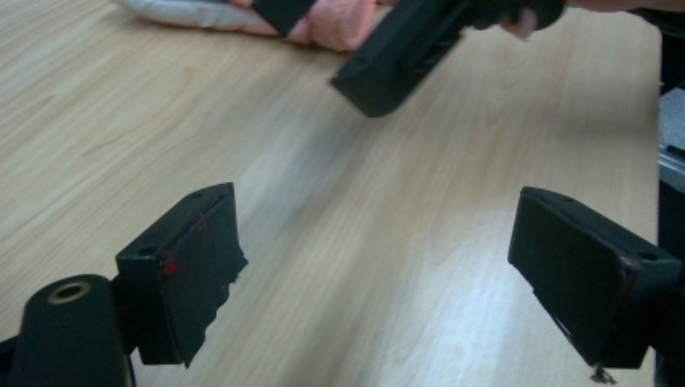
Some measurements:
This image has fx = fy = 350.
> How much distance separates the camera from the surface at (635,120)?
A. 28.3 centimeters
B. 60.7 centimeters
A
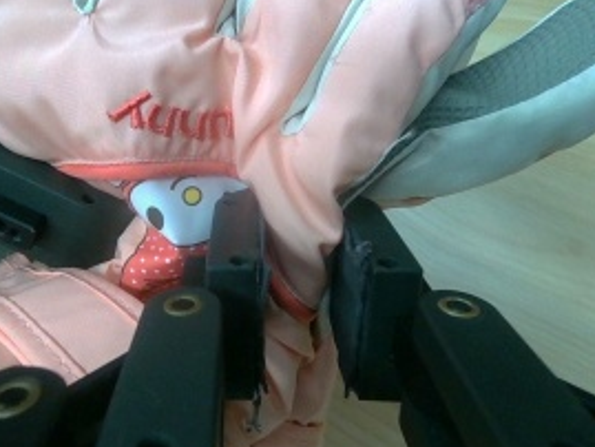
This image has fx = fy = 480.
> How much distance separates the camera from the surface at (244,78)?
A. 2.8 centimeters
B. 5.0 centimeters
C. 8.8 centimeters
C
